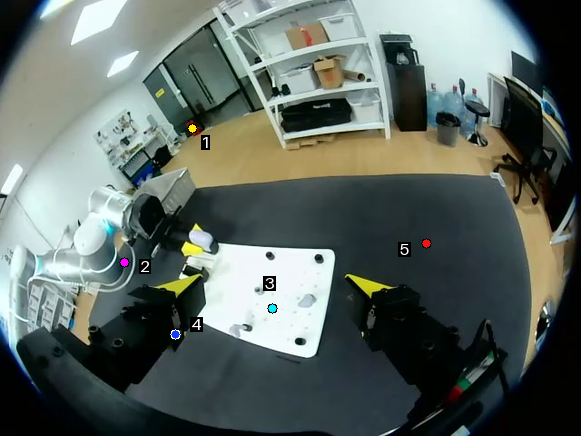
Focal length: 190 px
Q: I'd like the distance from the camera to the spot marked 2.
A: 49.0 centimetres
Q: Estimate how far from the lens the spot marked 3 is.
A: 24.9 centimetres
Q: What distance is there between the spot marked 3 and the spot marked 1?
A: 478.3 centimetres
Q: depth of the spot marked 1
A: 399.1 centimetres
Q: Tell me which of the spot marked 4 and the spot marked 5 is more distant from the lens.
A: the spot marked 5
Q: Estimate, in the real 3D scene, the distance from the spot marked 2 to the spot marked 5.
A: 81.6 centimetres
